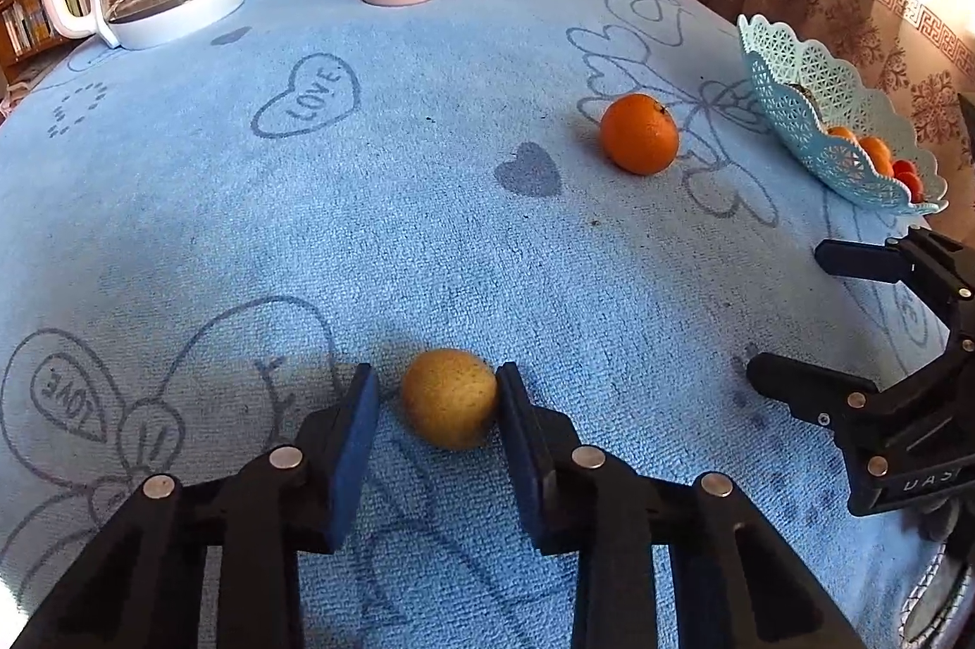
Loading items starting from the right side of the image, is the orange at [638, 129] loaded after or before the small brown-yellow round fruit at [446, 386]?
=> before
Would pulling the orange at [638, 129] to the right bring it closer to the centre of the photo?
=> no
In a depth visualization where nearer surfaces are drawn brighter, which would appear darker, the small brown-yellow round fruit at [446, 386] or the orange at [638, 129]?
=> the orange
Which is nearer to bumping into the top border of the picture: the orange at [638, 129] or the small brown-yellow round fruit at [446, 386]?
=> the orange
If an ultrasonic sensor beside the lens pinged both, which echo would return first: the orange at [638, 129] or the small brown-yellow round fruit at [446, 386]?
=> the small brown-yellow round fruit
